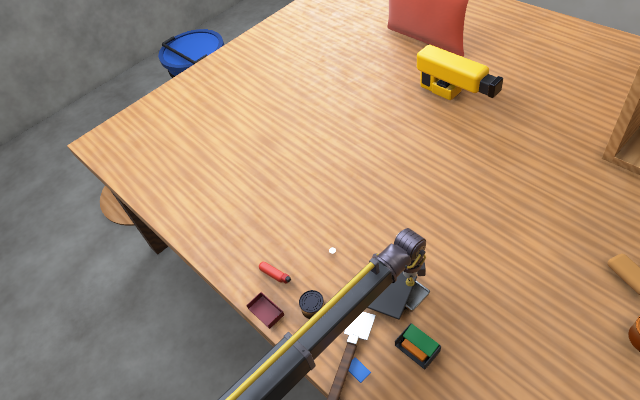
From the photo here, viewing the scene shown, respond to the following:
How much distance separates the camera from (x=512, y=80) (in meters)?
1.98

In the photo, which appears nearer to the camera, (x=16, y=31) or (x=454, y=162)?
(x=454, y=162)

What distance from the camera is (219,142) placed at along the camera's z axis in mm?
1991

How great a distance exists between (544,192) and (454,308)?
52.2cm

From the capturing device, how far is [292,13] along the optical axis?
2.55m

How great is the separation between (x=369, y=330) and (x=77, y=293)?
1.84m

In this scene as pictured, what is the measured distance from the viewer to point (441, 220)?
159.7 cm

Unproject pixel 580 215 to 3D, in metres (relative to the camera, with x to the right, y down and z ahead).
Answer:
(0.801, 0.048, 1.536)

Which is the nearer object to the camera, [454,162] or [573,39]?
[454,162]

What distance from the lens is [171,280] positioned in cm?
254.9

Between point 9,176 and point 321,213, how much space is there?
2.58 meters

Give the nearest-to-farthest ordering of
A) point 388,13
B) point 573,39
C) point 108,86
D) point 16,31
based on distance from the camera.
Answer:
point 573,39 → point 388,13 → point 16,31 → point 108,86

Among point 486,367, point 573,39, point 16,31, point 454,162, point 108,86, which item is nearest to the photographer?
point 486,367

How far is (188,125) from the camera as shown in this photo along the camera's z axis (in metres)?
2.09

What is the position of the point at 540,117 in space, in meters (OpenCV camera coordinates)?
(0.807, -0.302, 1.828)

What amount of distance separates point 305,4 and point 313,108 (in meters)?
0.84

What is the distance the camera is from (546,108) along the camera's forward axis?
6.081ft

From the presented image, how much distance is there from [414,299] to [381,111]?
2.747ft

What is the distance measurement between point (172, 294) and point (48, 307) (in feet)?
2.15

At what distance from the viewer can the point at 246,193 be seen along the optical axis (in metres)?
1.79

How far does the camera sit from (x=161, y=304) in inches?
97.07

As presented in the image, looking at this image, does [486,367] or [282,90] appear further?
[282,90]

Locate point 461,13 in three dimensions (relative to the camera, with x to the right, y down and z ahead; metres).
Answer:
(0.560, -0.738, 1.978)
